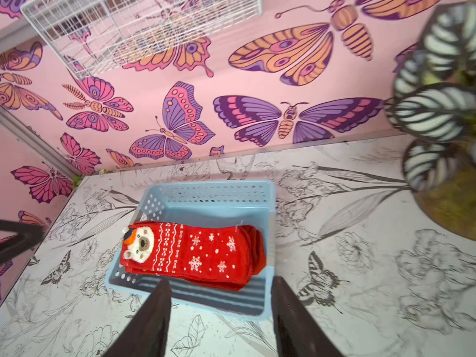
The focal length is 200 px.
[request] In the approach direction, what's the distance between the fingertips and the blue basket near x=206, y=203?
[reply] 13.2 inches.
[request] State the distance between the gripper fingertips and the snowflake sock near x=216, y=258.
[reply] 10.8 inches.
[request] In which lateral direction, left or right, does the blue basket near x=206, y=203 sit relative to the gripper?
[reply] Left.
